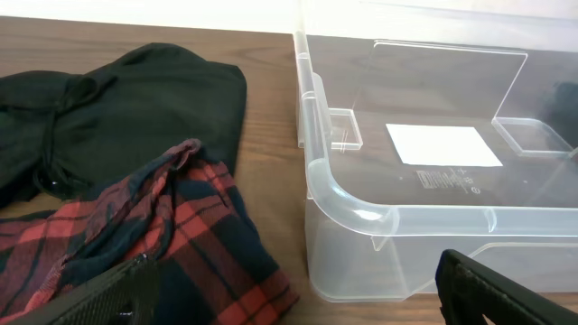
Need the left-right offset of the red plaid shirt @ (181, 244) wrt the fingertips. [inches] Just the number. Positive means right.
-2.7
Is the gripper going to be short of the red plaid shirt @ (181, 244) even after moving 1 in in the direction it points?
Yes
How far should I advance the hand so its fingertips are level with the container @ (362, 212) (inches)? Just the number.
1.2
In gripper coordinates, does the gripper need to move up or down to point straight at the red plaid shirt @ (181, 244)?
down
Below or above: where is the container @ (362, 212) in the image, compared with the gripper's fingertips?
Above
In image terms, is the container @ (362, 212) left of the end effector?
No
